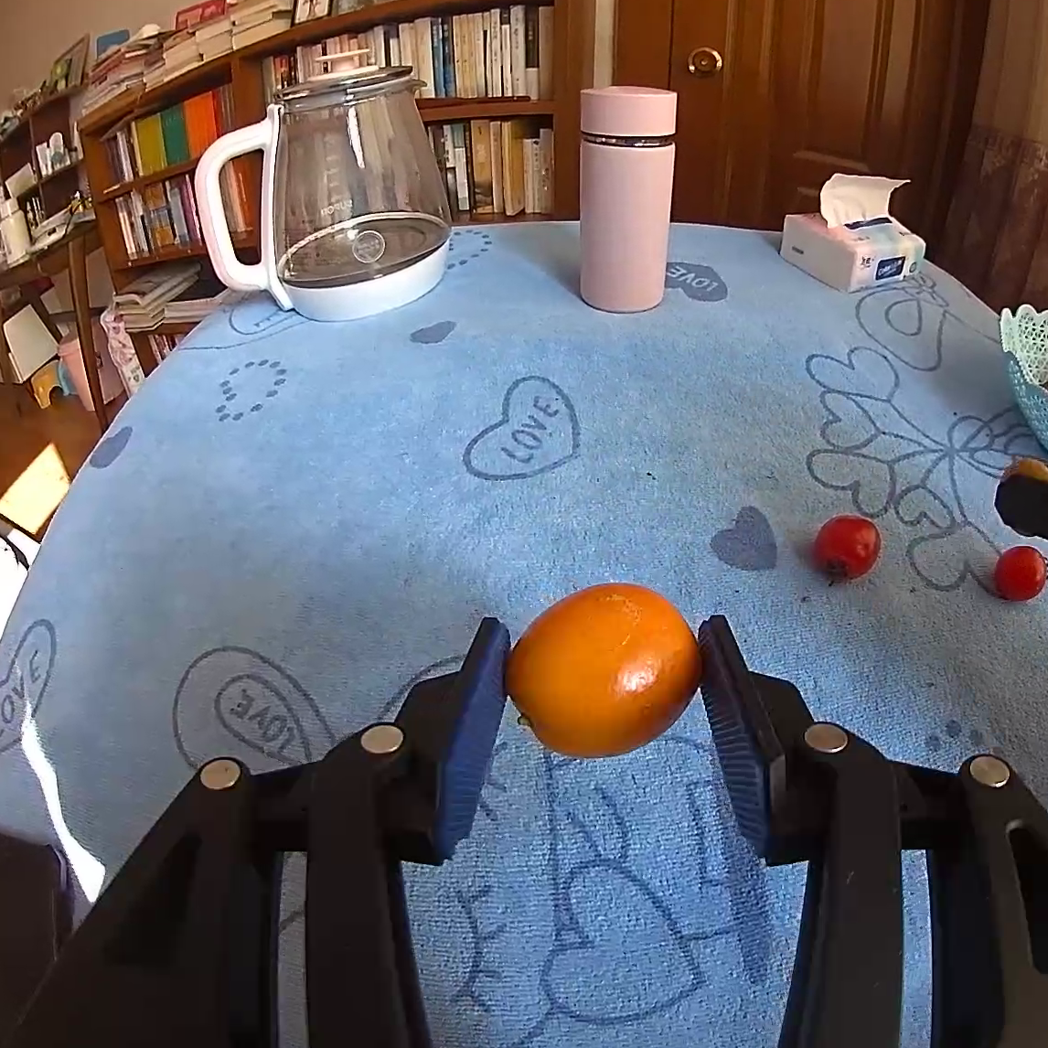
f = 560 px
The true width of the orange at (606, 669) is 38 mm.
Measured in 3D, the distance from the mint lattice basket at (1038, 344) to the pink flask at (626, 154) is 364 mm.
The pink flask at (626, 154) has a depth from the camera of 317 mm.
Between the mint lattice basket at (1038, 344) and the tissue pack at (881, 249), the one closer to the camera is the mint lattice basket.
Seen from the camera, of the blue cloth at (296, 525) and the orange at (606, 669) the further one is the blue cloth.
